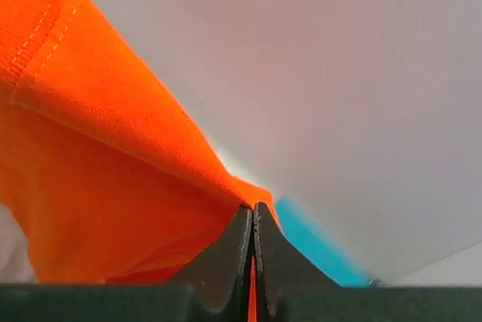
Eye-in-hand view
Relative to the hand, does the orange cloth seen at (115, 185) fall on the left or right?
left

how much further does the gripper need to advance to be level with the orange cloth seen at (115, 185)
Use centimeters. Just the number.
0.8

